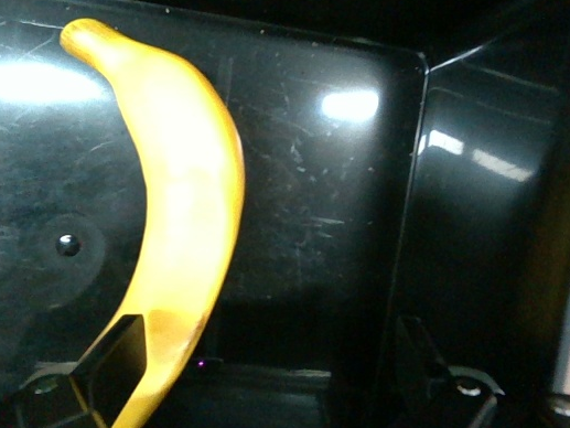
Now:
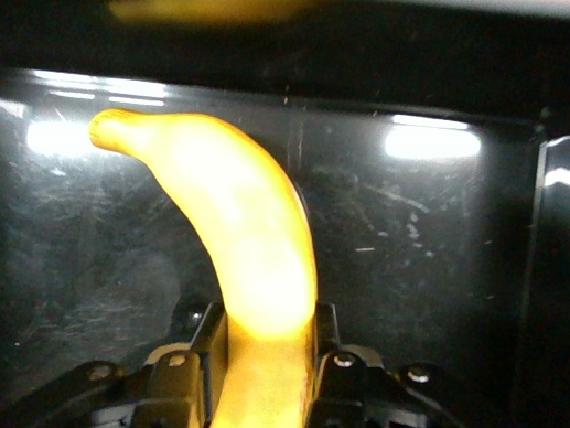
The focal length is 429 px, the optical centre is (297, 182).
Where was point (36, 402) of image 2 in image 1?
on the gripper
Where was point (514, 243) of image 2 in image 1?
[394, 170]
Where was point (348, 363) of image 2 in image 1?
on the gripper
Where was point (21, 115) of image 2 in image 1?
out of view
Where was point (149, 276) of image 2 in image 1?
[11, 195]
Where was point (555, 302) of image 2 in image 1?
[425, 224]
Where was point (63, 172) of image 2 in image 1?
out of view
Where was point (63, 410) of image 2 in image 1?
on the gripper
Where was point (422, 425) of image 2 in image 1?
on the gripper
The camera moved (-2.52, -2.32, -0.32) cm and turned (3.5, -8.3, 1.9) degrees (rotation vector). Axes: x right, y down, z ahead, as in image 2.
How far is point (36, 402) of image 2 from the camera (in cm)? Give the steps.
Same point in image 1: it moves with the camera, so can't triangulate
Estimated depth ≈ 9.8 cm
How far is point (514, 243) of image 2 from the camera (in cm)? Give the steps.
Same point in image 1: (394, 170)
Lens distortion: small
Corrected for the turn = (394, 170) rotated by (-3.5, 8.3, -1.9) degrees = (462, 192)
Parallax in x = 462 − 514 = -52 px
Pixels from centre = 462 − 297 = 165 px
Depth = (focal length × move right − pixels from centre × move ahead) ÷ parallax = (429 × (-2.52) − 165 × (-0.32)) ÷ (-52) = (-1081.08 − (-52.8)) ÷ (-52) = -1028.28 ÷ (-52) = 19.8 cm
